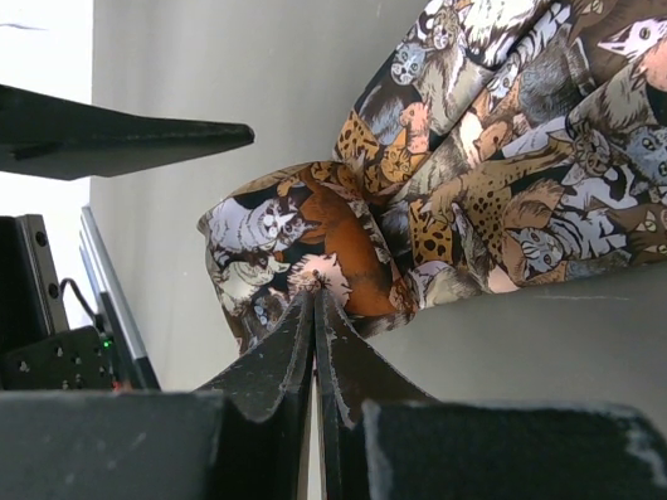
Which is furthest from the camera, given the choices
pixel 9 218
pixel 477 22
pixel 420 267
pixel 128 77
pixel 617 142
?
pixel 128 77

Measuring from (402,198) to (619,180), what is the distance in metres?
0.07

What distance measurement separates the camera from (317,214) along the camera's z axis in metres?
0.15

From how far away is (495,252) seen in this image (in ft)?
0.43

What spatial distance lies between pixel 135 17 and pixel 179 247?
9.17 inches

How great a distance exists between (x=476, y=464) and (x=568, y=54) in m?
0.10

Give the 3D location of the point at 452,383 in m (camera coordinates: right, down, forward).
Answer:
(0.037, 0.042, 0.156)

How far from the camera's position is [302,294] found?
0.14 meters

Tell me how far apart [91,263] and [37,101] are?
625mm

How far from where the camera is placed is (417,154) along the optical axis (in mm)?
152

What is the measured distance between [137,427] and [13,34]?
753mm

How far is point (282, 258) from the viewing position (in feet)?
0.49

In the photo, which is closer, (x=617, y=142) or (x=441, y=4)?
(x=617, y=142)

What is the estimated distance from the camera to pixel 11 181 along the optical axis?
0.71m

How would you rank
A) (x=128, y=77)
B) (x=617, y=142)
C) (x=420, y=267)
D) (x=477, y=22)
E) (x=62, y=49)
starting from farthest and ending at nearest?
(x=62, y=49) > (x=128, y=77) > (x=420, y=267) > (x=477, y=22) > (x=617, y=142)

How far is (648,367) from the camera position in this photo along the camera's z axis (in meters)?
0.11

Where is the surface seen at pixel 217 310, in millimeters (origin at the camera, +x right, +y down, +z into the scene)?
(-75, 39, 318)

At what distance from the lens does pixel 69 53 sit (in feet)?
2.13

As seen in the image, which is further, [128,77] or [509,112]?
[128,77]

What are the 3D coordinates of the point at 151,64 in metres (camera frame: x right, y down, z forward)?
(-0.153, -0.156, 0.407)

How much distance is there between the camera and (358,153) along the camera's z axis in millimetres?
168

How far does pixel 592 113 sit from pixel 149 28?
40.2cm

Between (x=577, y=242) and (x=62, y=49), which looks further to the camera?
(x=62, y=49)
